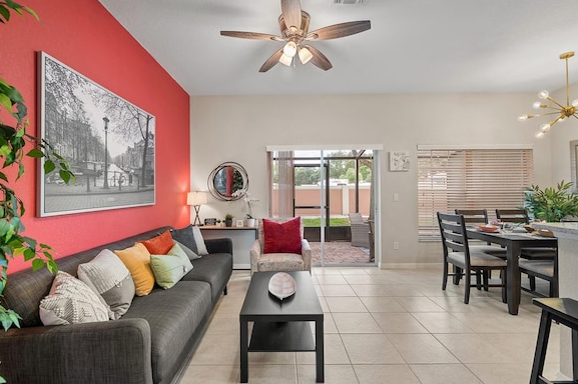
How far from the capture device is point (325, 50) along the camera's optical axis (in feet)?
11.3

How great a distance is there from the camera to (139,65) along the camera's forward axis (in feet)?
10.6

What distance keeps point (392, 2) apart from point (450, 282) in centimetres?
358

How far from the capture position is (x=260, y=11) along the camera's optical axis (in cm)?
268

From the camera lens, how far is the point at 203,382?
2053 millimetres

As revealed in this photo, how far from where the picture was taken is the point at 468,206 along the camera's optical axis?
5062mm

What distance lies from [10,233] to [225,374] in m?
1.78

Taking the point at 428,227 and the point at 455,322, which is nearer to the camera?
the point at 455,322

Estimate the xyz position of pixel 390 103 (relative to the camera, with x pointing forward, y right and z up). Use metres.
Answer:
(5.08, 1.65, 1.46)

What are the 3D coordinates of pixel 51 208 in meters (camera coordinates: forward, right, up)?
(1.94, -1.55, -0.11)

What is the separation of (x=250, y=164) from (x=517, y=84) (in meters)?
4.18

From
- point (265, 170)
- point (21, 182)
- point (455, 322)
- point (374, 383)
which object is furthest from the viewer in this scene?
point (265, 170)

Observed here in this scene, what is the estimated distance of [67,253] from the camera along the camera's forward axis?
2114 mm

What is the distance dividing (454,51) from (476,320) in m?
2.91

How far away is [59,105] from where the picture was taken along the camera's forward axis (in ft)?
6.62

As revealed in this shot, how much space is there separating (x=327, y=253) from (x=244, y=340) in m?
3.81

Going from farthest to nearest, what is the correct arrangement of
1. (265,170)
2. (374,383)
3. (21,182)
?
(265,170) > (374,383) > (21,182)

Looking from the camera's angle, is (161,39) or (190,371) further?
(161,39)

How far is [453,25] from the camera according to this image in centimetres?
301

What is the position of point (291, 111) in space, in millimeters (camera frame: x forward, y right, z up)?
(5046, 28, 1330)

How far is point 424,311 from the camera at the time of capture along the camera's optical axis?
3275mm

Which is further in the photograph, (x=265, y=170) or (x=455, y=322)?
(x=265, y=170)

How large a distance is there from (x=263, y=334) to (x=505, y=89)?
16.7 feet
